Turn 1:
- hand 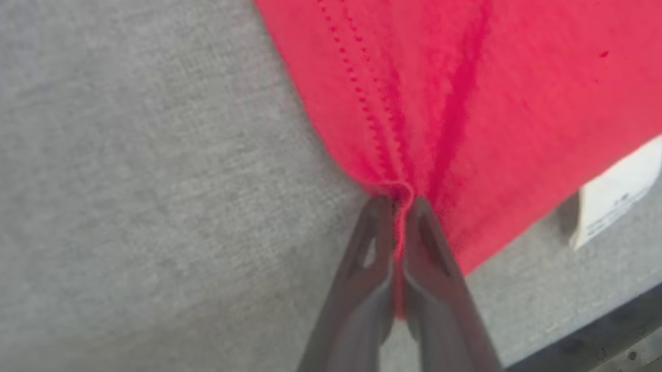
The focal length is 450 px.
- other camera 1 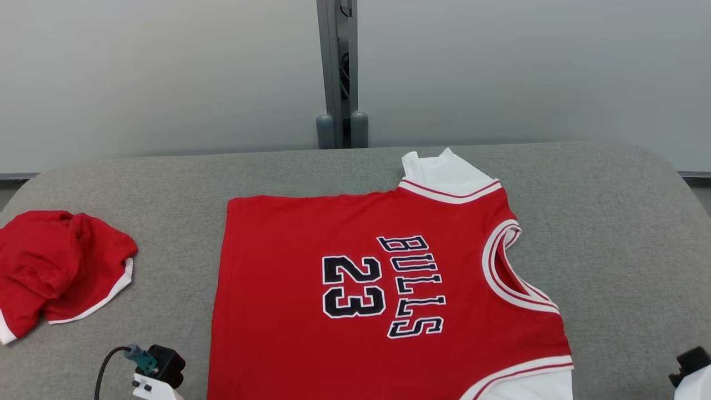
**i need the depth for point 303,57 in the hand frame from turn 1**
about 96 millimetres

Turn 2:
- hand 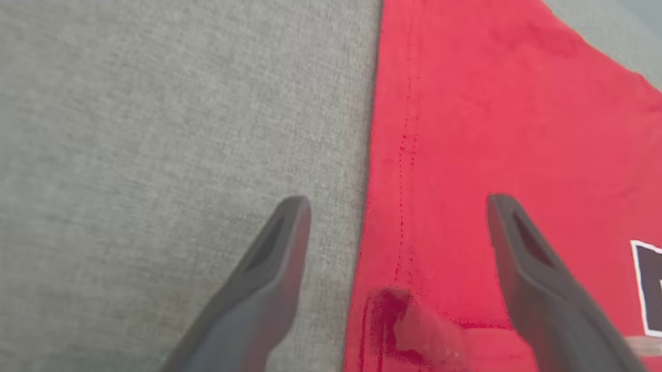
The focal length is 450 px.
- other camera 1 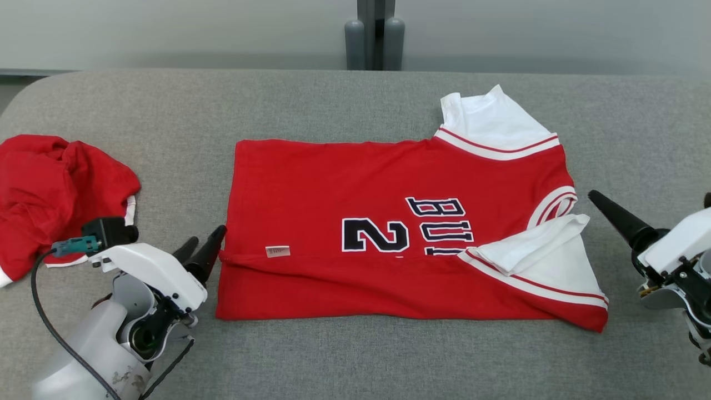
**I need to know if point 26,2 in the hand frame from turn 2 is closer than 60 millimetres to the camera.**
no

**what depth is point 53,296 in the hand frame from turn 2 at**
about 104 millimetres

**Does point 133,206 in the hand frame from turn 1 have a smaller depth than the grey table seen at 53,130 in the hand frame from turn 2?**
yes

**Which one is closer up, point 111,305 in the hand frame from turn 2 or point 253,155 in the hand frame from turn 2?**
point 111,305 in the hand frame from turn 2

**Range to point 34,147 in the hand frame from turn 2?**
about 111 millimetres

